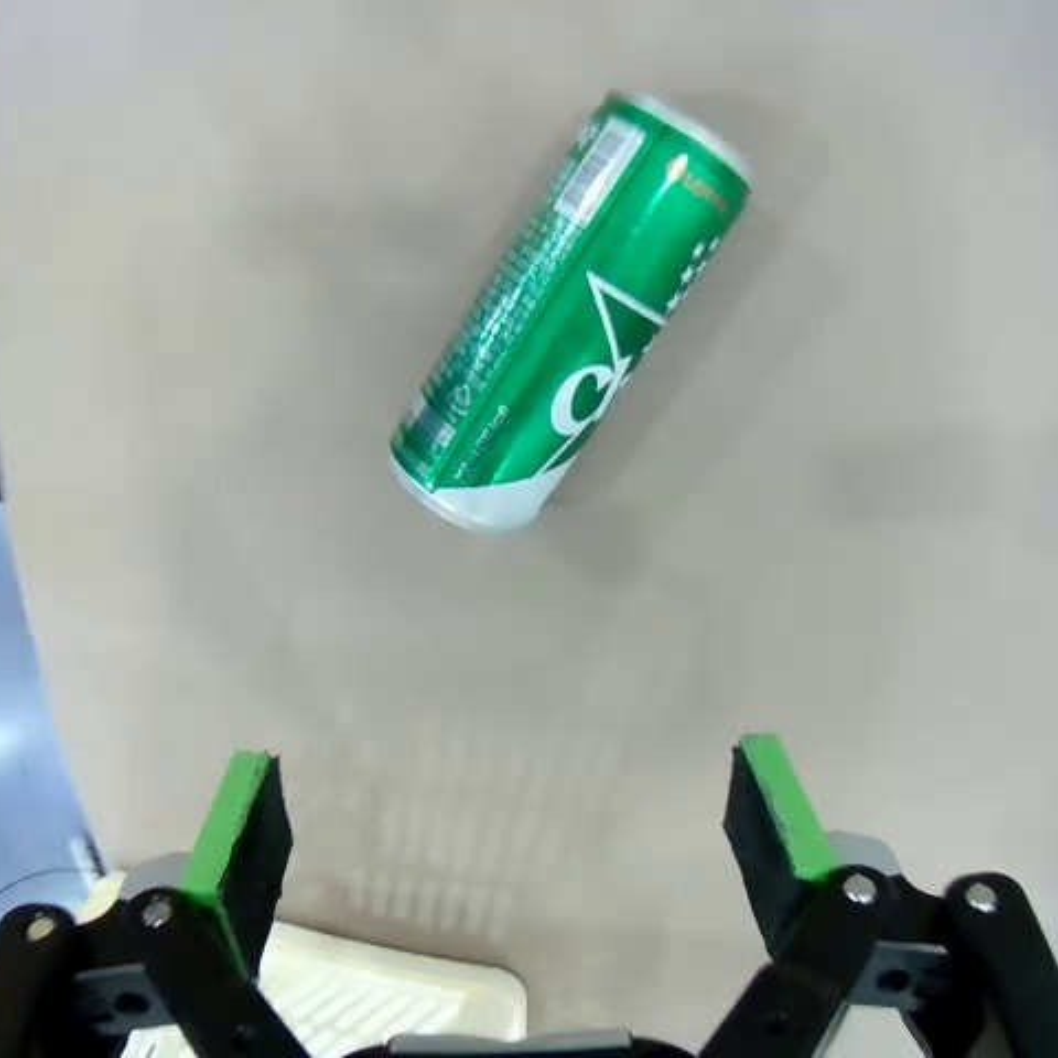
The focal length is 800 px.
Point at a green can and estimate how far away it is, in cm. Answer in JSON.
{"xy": [640, 203], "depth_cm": 19.5}
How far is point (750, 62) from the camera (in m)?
0.220
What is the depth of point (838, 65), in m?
0.212
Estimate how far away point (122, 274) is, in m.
0.300
